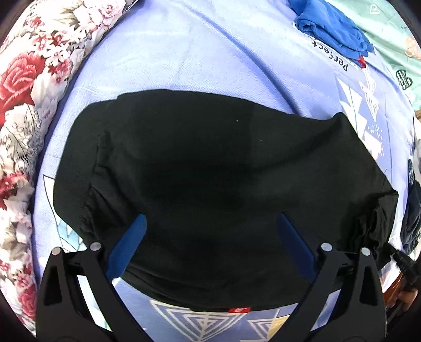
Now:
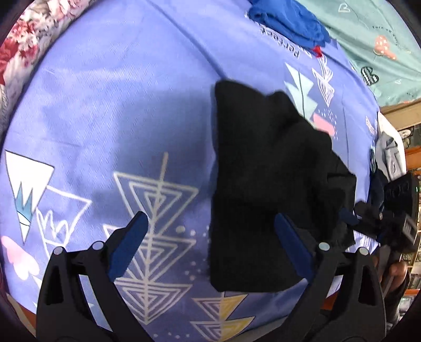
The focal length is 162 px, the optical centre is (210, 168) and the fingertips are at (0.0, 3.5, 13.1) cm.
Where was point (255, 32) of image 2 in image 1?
[306, 45]
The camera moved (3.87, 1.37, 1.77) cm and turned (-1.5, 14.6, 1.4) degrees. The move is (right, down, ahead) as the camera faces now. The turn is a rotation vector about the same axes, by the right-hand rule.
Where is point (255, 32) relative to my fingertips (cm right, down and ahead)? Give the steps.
Match in image 1: (306, 45)
Lens distortion: too large to triangulate
Depth ≈ 17.7 cm
Right of the camera ≈ 6.9 cm
Down from the camera ≈ -21.1 cm
From the fingertips = (right, down, depth) − fingertips = (6.9, -21.1, 17.7) − (0.0, 3.5, 13.1) = (6.9, -24.6, 4.6) cm
Between the fingers? no
